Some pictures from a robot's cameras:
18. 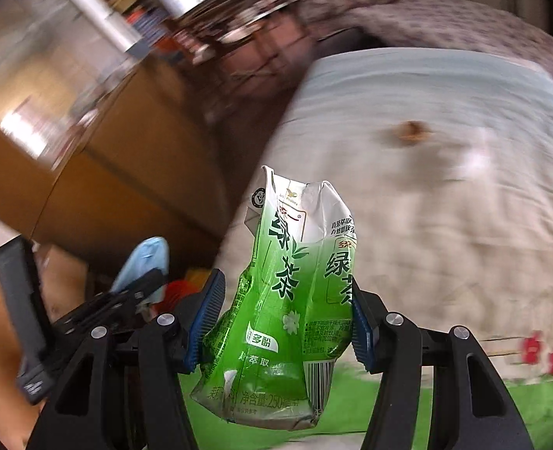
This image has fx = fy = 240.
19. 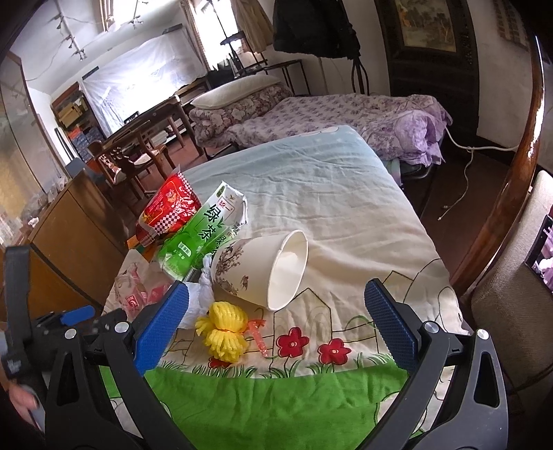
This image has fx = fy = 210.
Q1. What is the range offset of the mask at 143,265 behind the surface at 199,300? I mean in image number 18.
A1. 0.097 m.

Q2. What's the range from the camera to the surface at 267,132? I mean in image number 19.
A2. The depth is 1.008 m.

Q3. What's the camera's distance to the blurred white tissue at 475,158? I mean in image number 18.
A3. Maybe 0.172 m.

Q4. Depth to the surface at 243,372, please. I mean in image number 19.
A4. Depth: 0.144 m.

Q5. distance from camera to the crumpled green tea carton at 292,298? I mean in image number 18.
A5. 0.101 m, roughly.

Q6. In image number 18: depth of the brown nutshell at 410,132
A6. That's 0.213 m.

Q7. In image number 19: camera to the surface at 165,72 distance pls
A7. It's 2.380 m away.

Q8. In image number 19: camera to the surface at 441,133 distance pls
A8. Roughly 0.631 m.

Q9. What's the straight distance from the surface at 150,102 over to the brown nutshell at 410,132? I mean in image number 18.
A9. Just about 0.975 m.

